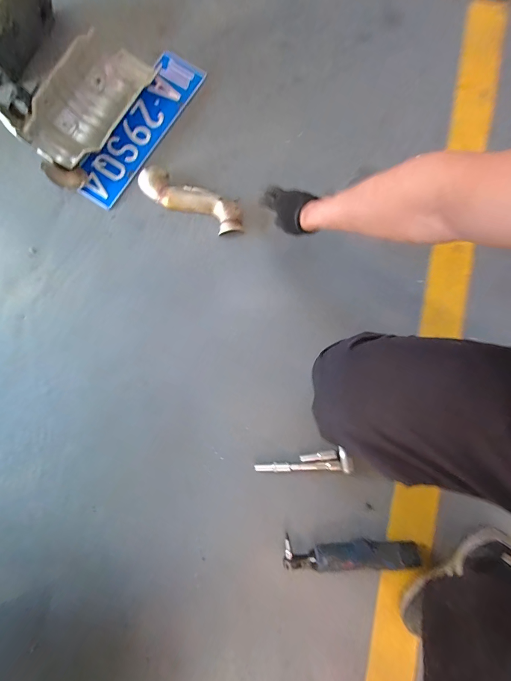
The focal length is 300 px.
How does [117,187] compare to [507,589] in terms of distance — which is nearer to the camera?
[507,589]

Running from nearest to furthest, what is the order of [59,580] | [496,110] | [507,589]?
[507,589]
[59,580]
[496,110]

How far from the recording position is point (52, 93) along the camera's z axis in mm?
709

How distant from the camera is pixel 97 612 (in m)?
0.654

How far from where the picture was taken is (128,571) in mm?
669

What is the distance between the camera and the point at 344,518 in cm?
67.2

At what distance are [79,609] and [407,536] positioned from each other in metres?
0.754

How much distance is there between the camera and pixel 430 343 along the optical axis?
1.210 ft

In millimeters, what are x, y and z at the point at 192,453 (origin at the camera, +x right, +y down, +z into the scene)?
(-147, 266, 715)

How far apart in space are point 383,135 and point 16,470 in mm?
1212

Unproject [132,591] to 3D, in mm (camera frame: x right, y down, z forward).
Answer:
(-269, 550, 664)

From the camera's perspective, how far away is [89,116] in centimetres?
76.5

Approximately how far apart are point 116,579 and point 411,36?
4.918 ft

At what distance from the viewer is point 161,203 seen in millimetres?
753

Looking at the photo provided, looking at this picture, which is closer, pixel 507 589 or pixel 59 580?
pixel 507 589

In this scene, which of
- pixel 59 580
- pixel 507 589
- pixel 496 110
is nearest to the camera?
pixel 507 589

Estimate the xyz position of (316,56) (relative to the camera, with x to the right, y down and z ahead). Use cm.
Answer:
(15.5, -71.9, 76.9)

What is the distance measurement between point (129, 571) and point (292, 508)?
0.385m

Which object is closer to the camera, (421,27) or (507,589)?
(507,589)

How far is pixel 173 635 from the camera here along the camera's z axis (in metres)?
0.653

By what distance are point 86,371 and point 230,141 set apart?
2.236 ft

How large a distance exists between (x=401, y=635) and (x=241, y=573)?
35.2cm

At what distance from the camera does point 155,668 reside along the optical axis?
646 millimetres
